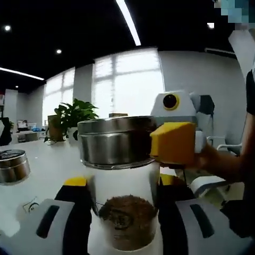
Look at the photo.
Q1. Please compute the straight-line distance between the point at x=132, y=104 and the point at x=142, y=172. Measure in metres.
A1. roughly 2.382 metres

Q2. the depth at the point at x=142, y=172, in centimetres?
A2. roughly 6.6 centimetres

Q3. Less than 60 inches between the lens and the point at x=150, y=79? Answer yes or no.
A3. no

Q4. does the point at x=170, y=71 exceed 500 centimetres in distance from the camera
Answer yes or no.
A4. no

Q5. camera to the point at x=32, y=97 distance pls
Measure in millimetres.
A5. roughly 3409 millimetres

